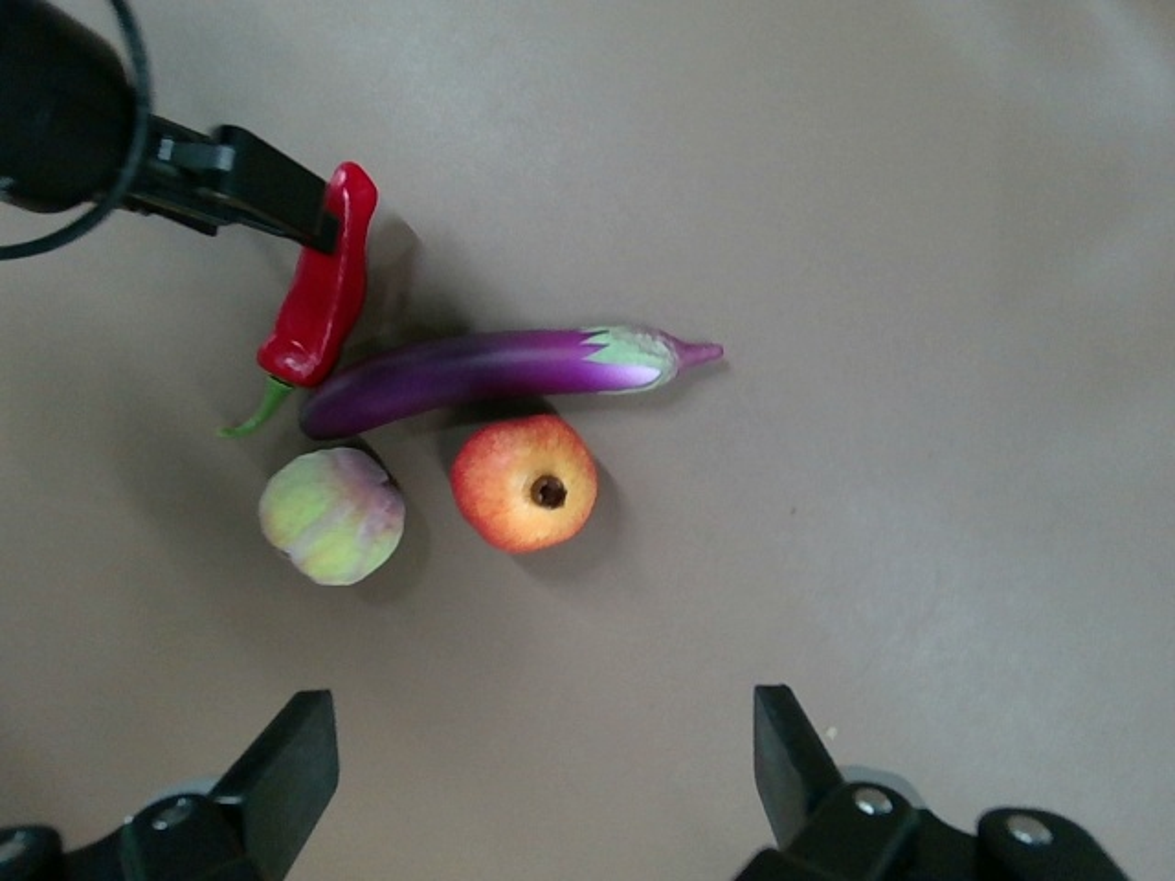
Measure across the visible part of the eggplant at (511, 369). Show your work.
Real size ≈ 22.3 cm
Opposite edges: (311, 401), (694, 341)
Size in pixels = √((694 - 311)² + (401 - 341)²) = 388 px
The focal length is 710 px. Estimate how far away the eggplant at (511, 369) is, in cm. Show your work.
Depth = focal length × real size / size in pixels = 710 × 22.3 / 388 = 40.8 cm
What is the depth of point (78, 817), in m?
0.47
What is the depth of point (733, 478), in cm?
40.8
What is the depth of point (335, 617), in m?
0.44
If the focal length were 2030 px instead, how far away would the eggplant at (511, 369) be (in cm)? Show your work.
Depth = focal length × real size / size in pixels = 2030 × 22.3 / 388 = 116.7 cm
